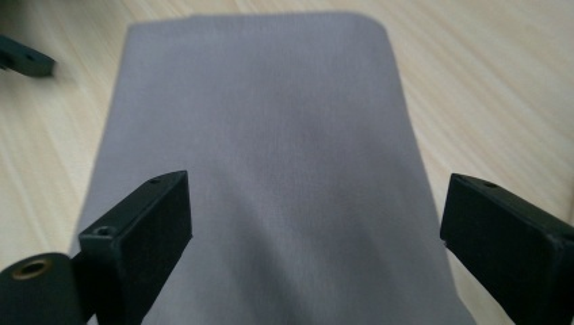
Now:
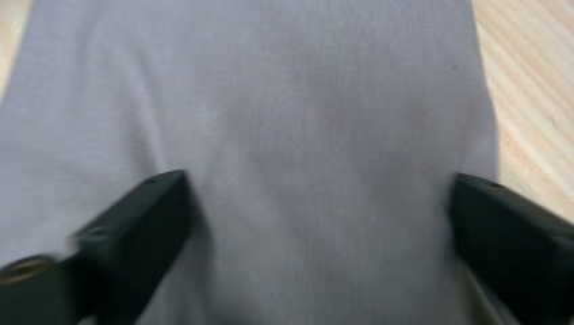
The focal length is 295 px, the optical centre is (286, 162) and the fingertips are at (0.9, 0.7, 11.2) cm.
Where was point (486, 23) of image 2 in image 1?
[409, 77]
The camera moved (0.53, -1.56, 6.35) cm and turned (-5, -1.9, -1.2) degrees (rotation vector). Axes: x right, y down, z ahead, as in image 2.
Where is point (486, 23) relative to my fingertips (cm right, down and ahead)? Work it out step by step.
In image 1: (409, 77)
Lens distortion: small
Without the rotation = (409, 77) rotated by (5, 1.9, 1.2) degrees = (427, 50)
Parallax in x = 427 − 486 = -59 px
Pixels from centre = 427 − 286 = 141 px
Depth = (focal length × move right − pixels from centre × move ahead) ÷ parallax = (295 × 0.53 − 141 × 6.35) ÷ (-59) = (156.35 − 895.35) ÷ (-59) = -739 ÷ (-59) = 12.5 cm
Right of the camera = (x − centre x) × depth ÷ focal length = (486 − 286) × 12.5 ÷ 295 = 8.5 cm
Down from the camera = (y − centre y) × depth ÷ focal length = (23 − 162) × 12.5 ÷ 295 = -5.9 cm
From the fingertips = (right, down, depth) − fingertips = (8.5, -5.9, 12.5) − (0.9, 0.7, 11.2) = (7.6, -6.6, 1.3) cm
Between the fingers? no
